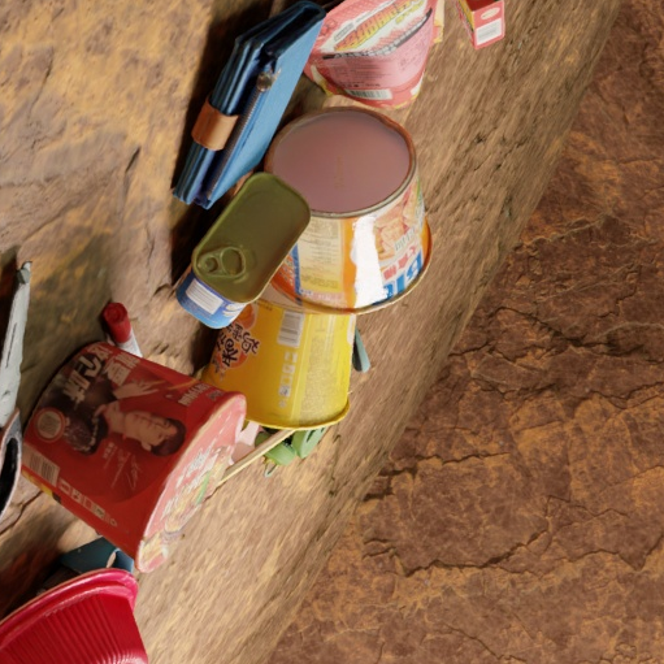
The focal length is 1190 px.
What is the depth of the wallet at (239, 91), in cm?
80.8
